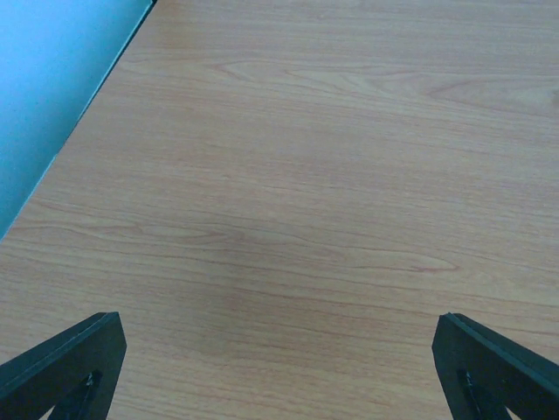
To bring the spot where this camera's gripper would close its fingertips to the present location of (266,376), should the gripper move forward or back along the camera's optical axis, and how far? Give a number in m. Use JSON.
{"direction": "forward", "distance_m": 0.104}

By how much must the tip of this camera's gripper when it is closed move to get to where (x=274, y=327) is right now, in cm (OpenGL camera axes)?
(-0.2, -3.8, -11.7)

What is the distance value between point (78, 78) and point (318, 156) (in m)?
0.283

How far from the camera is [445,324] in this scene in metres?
0.090

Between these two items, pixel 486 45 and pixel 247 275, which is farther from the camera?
pixel 486 45

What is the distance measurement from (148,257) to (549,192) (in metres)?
0.299

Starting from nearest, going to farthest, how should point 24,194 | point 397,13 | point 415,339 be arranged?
point 415,339, point 24,194, point 397,13

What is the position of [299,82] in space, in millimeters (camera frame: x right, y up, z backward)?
(22, 123, -326)

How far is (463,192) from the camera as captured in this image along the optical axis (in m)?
0.256

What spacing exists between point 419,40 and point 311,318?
1.008 ft

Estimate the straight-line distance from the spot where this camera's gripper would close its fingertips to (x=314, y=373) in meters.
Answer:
0.121

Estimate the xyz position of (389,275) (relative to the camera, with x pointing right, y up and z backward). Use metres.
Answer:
(0.076, -0.042, -0.227)

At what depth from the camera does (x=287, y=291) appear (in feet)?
0.734

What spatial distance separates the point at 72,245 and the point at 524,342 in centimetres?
30.6

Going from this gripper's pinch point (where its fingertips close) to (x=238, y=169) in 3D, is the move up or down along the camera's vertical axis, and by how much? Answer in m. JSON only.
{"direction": "up", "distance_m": 0.069}

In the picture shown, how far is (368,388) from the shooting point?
0.635 ft

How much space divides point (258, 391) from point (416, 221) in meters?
0.155

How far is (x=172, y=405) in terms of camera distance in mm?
193

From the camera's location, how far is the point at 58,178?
0.280 meters

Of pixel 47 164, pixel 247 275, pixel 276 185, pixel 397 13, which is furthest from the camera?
pixel 397 13

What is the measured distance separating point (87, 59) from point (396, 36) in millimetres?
338

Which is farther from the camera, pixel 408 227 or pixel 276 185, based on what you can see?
pixel 276 185

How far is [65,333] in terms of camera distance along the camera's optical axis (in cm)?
7.9

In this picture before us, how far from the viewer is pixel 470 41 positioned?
0.346 meters

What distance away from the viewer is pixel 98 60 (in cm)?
39.3

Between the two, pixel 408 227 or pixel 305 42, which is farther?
pixel 305 42

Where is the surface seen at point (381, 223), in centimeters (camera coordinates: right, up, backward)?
(7.6, -0.8, -24.6)
